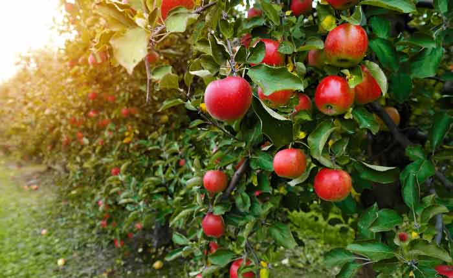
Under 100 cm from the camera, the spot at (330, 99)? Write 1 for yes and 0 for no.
1
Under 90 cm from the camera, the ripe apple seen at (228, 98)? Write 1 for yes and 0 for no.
1
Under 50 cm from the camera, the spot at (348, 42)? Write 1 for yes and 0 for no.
0
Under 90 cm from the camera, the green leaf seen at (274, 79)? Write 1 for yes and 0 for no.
1
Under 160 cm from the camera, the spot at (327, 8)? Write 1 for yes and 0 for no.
1
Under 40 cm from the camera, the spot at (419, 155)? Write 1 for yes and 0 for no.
0
